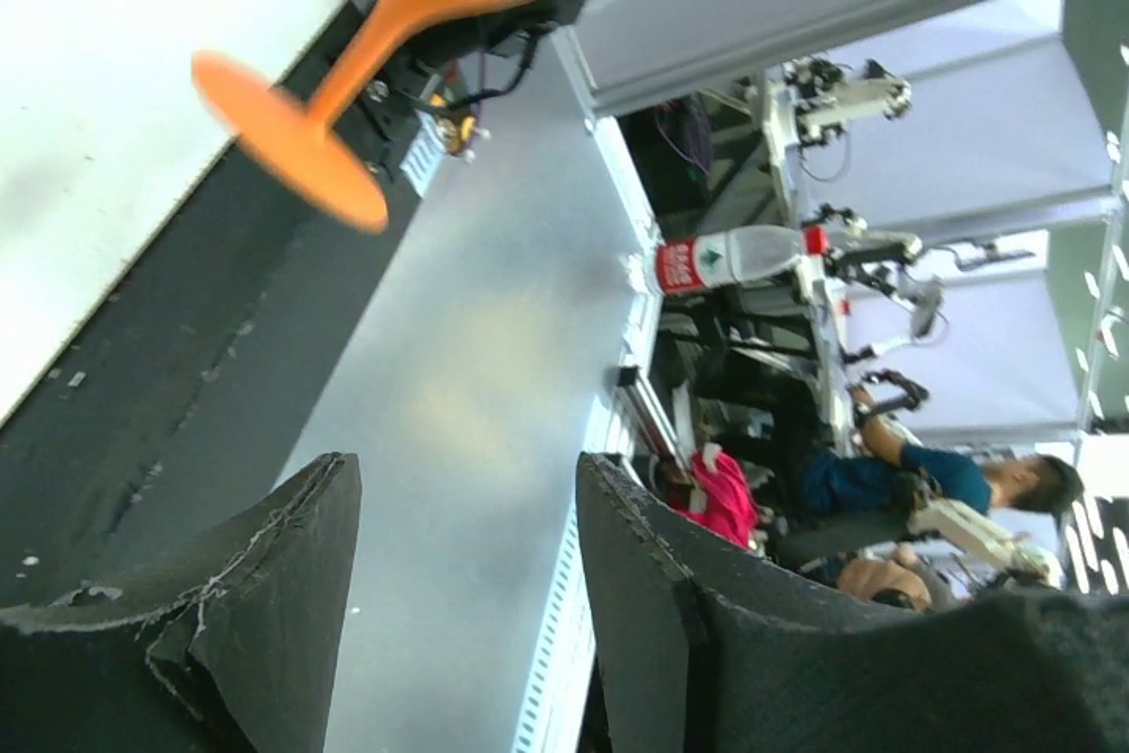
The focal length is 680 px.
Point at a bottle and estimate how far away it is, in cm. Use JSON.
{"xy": [734, 258], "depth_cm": 82.8}
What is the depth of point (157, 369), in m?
0.320
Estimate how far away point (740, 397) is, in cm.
325.8
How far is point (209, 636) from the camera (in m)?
0.066
